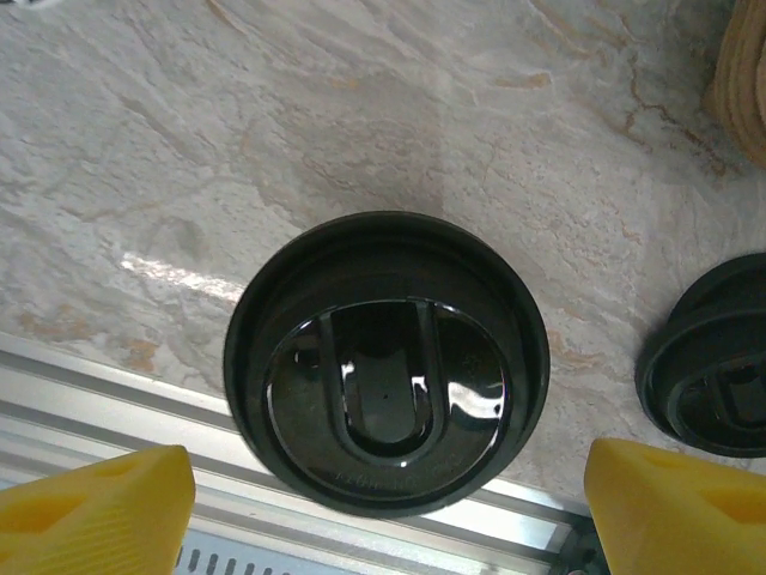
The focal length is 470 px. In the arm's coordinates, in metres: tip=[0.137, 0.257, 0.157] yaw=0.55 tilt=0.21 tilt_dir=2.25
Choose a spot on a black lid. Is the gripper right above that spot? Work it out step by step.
Black lid: pixel (385, 377)
Going straight down, the gripper lands at: (391, 410)
Error right in the picture ~ -0.001 m
Error up in the picture ~ 0.009 m
Picture right, in the arm's axes = (cos(yaw), sin(yaw)) = (cos(0.55), sin(0.55)) = (0.853, 0.523)
Picture up, in the arm's axes = (-sin(yaw), cos(yaw)) = (-0.523, 0.853)
Move = error right * picture right + error up * picture up = -0.001 * (0.853, 0.523) + 0.009 * (-0.523, 0.853) = (-0.006, 0.007) m
Target = tip + move = (0.137, 0.257) + (-0.006, 0.007) = (0.131, 0.264) m
Length of the move = sqrt((-0.006)**2 + 0.007**2) = 0.009 m
Lined up (within 0.02 m)? 0.009 < 0.02, so yes
